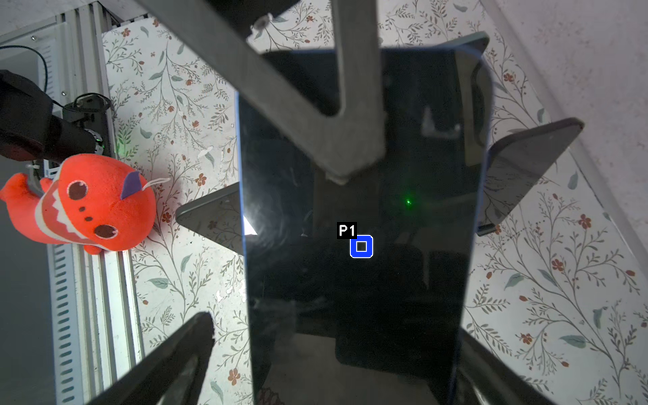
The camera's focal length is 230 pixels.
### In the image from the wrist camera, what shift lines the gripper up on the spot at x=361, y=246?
right 1 centimeter, then up 4 centimeters

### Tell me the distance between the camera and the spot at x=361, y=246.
7 centimeters

